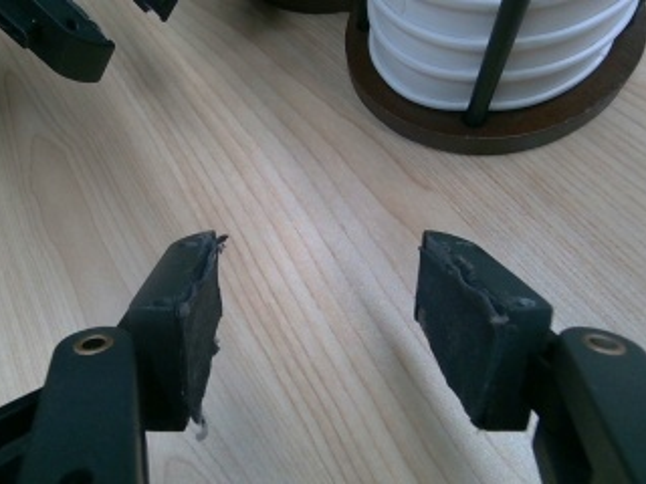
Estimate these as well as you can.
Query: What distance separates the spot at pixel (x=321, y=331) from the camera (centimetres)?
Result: The depth is 15.3 cm.
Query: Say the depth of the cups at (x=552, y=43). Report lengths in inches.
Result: That's 5.2 in.
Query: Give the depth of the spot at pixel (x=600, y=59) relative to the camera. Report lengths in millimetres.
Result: 155 mm.
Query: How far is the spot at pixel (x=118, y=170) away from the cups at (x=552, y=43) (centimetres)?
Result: Around 17.3 cm, point to point.
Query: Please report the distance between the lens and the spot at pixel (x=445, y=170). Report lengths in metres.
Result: 0.168 m from the camera.
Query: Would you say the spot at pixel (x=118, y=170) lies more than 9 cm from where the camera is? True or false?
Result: True
